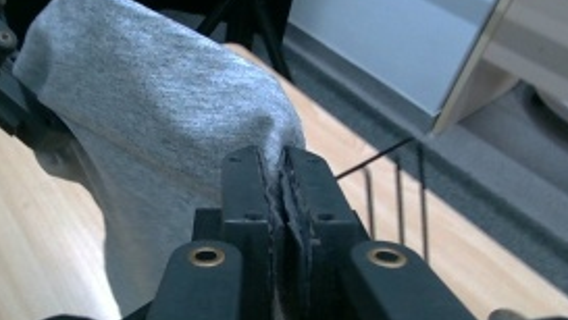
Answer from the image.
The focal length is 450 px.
depth from camera for pixel column 377, row 281
Give it in centimeters. Format: JSON
Answer:
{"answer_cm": 6.5}
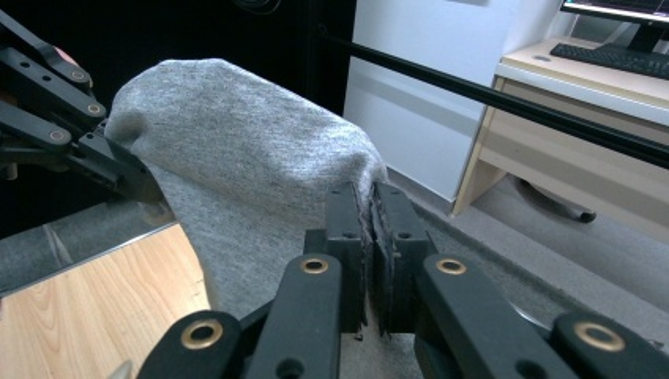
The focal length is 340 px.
depth from camera for pixel column 152, row 258
Give it in centimeters. Format: JSON
Answer:
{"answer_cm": 56.7}
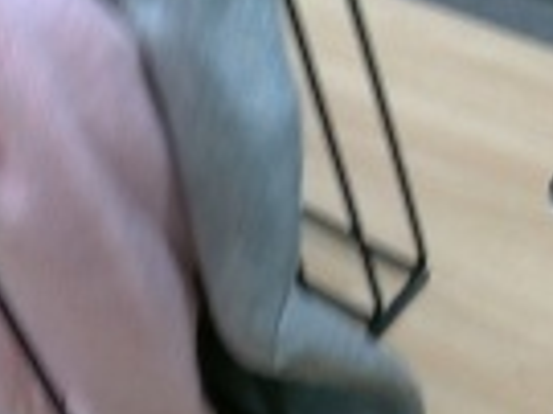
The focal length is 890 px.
depth from camera for pixel column 120, row 293
Give it in centimeters. Format: JSON
Answer:
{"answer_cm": 21.0}
